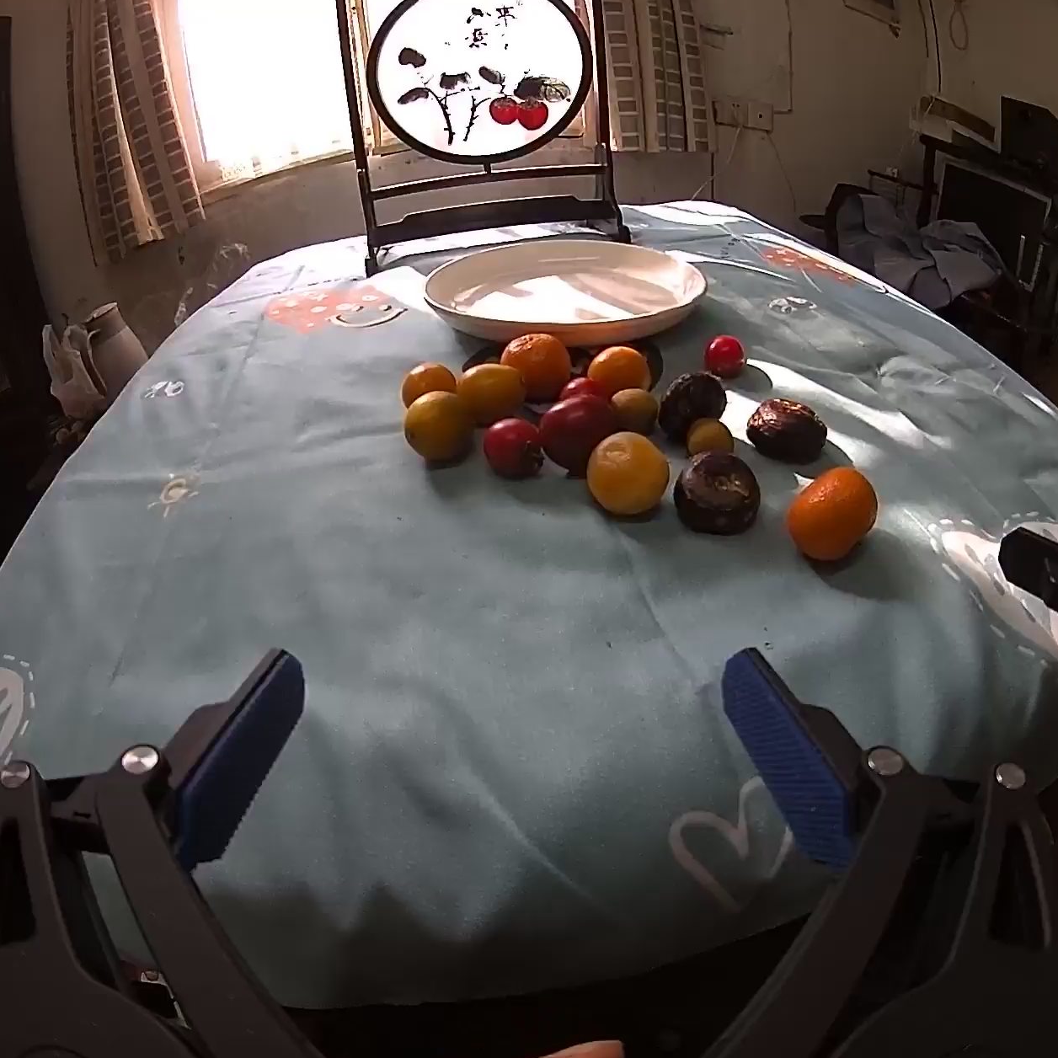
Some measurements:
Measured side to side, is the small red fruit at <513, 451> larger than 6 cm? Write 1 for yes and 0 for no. 0
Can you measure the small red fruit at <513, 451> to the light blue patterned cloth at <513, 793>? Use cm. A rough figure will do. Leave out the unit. 17
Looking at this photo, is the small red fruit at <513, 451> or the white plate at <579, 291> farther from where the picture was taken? white plate
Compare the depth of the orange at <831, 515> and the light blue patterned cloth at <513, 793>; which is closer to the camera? light blue patterned cloth
